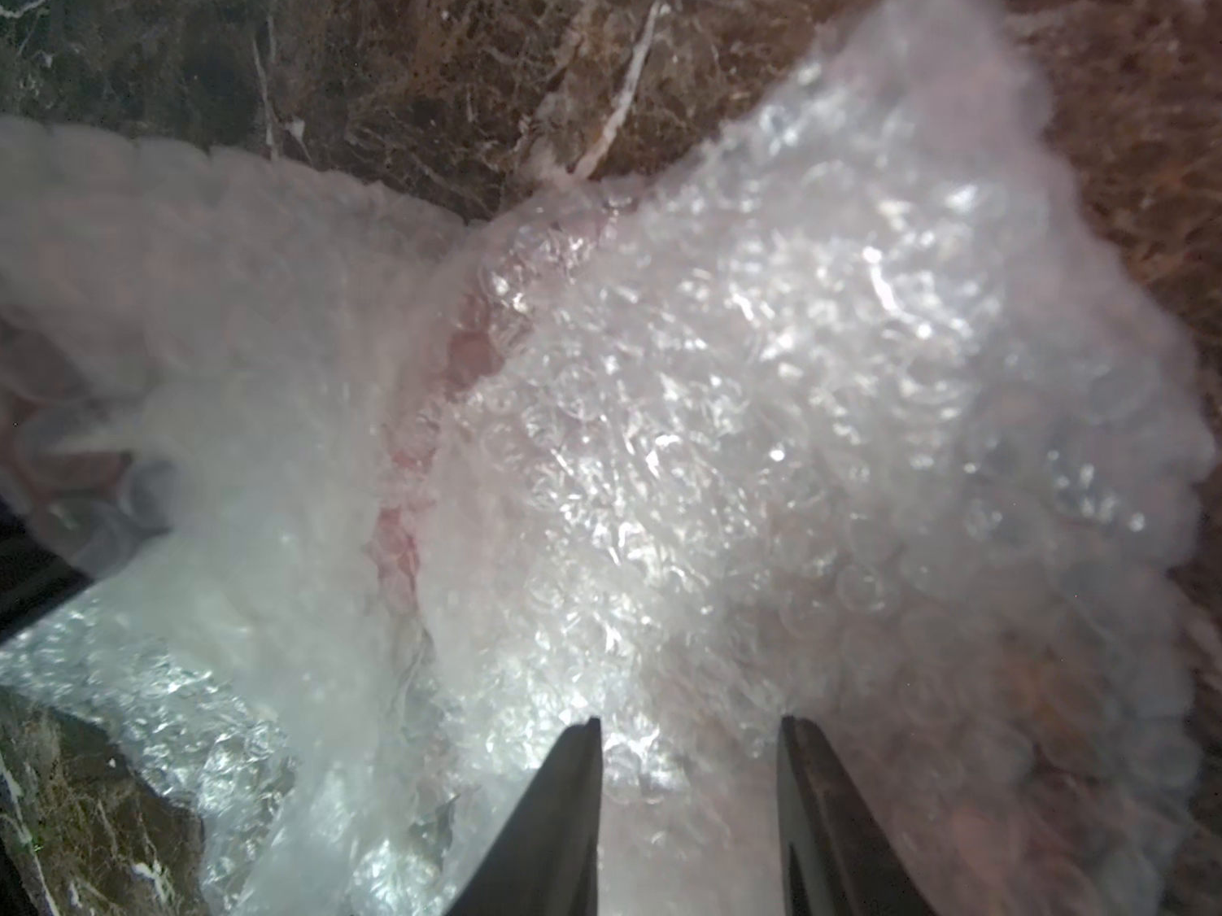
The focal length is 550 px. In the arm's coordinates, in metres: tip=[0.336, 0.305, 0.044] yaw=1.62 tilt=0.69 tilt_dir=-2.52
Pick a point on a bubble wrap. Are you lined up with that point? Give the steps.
Bubble wrap: pixel (718, 578)
Where the gripper would land if lowered vertically: (729, 708)
Error right in the image ≈ -0.002 m
Error up in the image ≈ 0.025 m
Image right, in the arm's axes = (cos(yaw), sin(yaw)) = (cos(1.62), sin(1.62)) = (-0.049, 0.999)
Image up, in the arm's axes = (-sin(yaw), cos(yaw)) = (-0.999, -0.049)
Move = error right × image right + error up × image up = -0.002 × (-0.049, 0.999) + 0.025 × (-0.999, -0.049) = (-0.025, -0.003) m
New position = tip + move = (0.336, 0.305) + (-0.025, -0.003) = (0.311, 0.302) m
Distance to move = √((-0.025)² + (-0.003)²) = 0.025 m
Lined up (within 0.02 m)? 0.025 ≥ 0.02, so no
